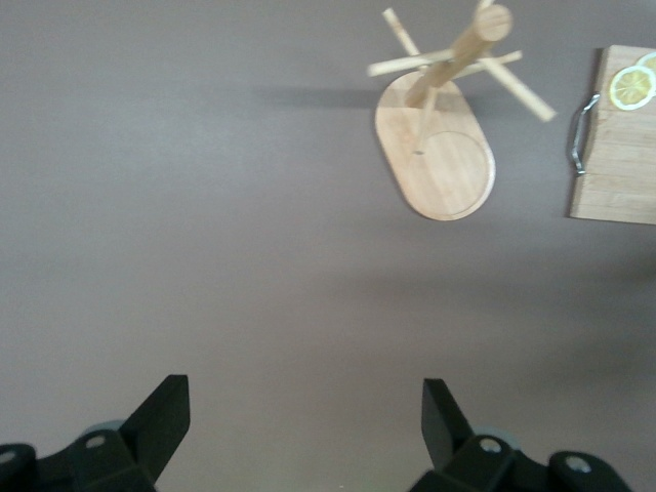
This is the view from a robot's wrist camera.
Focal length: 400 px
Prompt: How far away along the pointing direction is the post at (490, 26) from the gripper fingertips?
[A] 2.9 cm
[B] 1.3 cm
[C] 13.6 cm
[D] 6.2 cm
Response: C

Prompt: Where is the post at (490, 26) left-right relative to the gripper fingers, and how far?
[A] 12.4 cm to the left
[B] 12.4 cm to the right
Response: B

